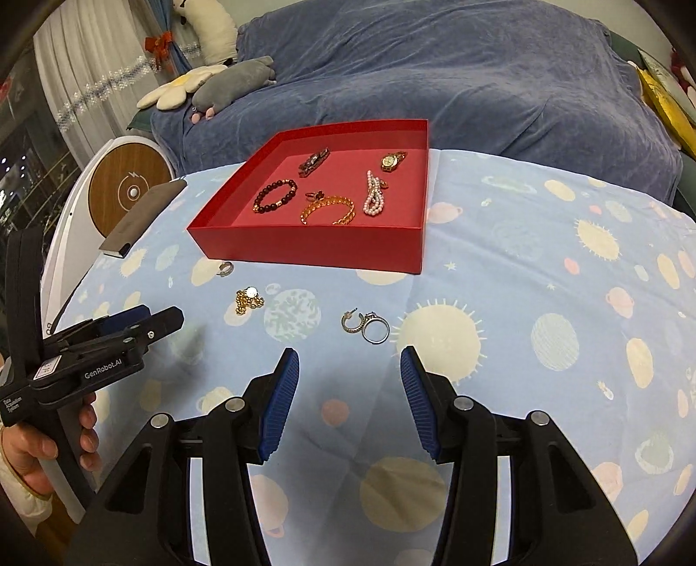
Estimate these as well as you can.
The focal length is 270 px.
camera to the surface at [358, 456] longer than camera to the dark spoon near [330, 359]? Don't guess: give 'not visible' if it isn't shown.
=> not visible
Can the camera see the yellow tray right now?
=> No.
